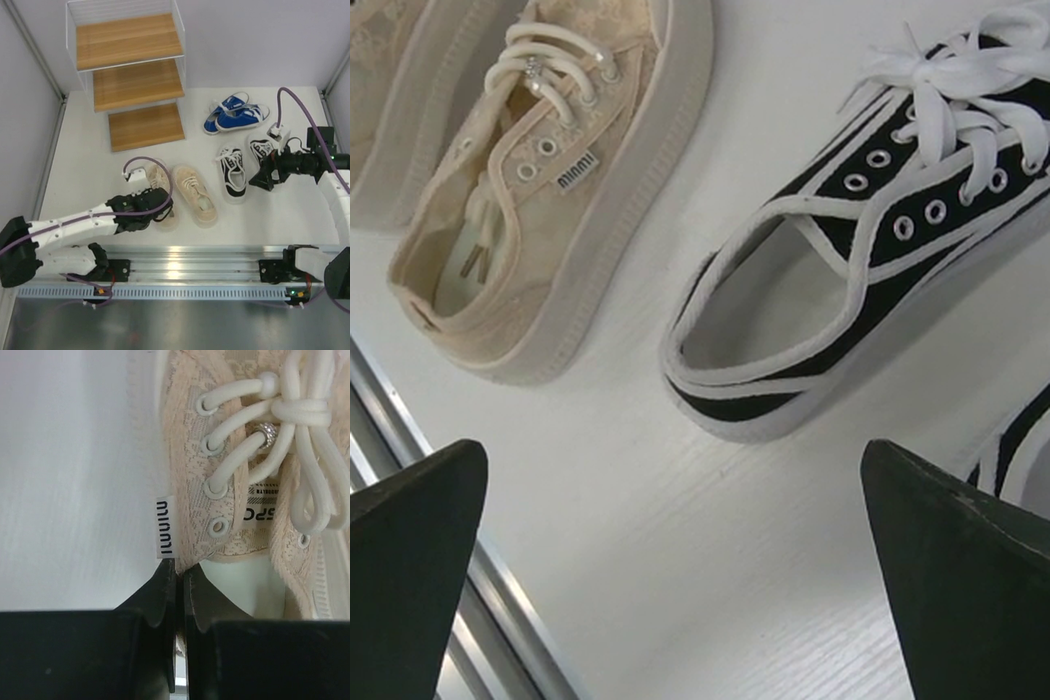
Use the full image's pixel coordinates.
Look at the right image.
Input: Sideways move to line up with the black-and-white shoe near (883, 222), please. Report lengths in centimeters. Just the number. Positive means right.
Output: 7.4
Input: How far must the jaws travel forward to reach the level of the black-and-white shoe near (883, 222) (centimeters)? Just the number.
Output: 10.7
